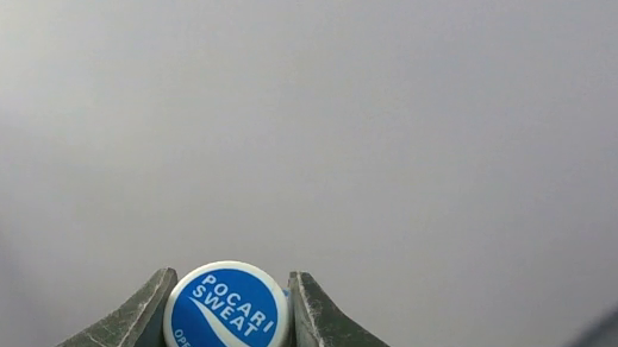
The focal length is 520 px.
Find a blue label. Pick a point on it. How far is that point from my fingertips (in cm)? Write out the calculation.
Where the fingertips would meet: at (237, 283), depth ~ 14.9 cm
Blue label: at (224, 315), depth ~ 12.0 cm
Ahead = object depth - fingertip depth = 12.0 - 14.9 = -2.9 cm
Right of the fingertips ~ -0.2 cm
Down from the fingertips ~ 0.4 cm
Total distance = sqrt(ahead**2 + right**2 + down**2) = sqrt((-2.9)**2 + (-0.2)**2 + 0.4**2) = 2.9 cm
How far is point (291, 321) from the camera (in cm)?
12.3
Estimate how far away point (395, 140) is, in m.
0.656
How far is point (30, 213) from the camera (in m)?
0.929
